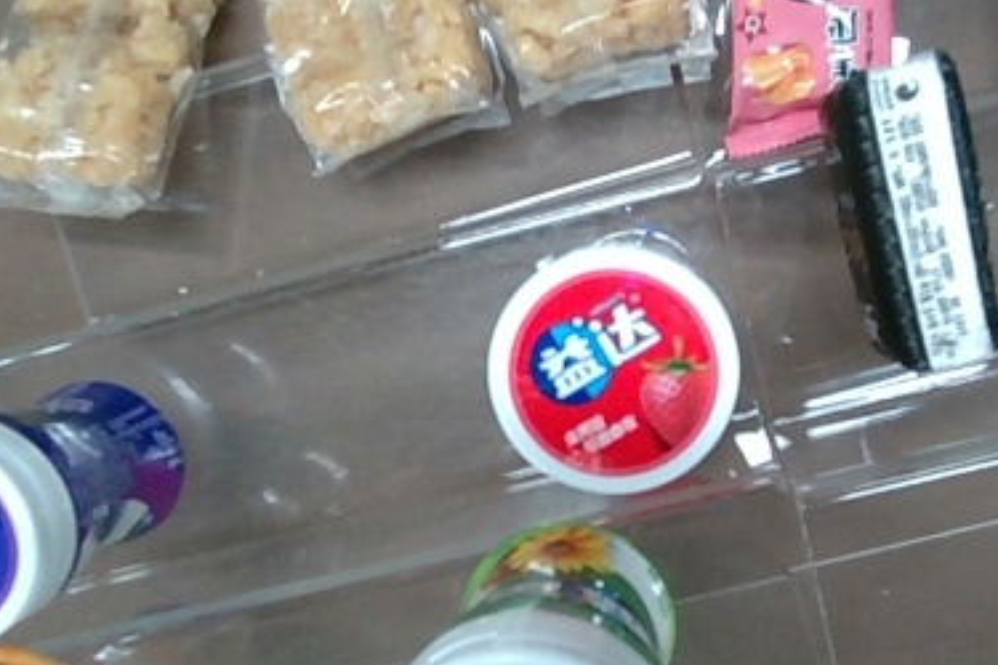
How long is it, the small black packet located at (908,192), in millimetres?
Looks like 71 mm.
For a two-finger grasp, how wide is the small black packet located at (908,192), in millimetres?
33 mm or so.
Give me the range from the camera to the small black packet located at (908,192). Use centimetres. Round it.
24 cm, roughly.
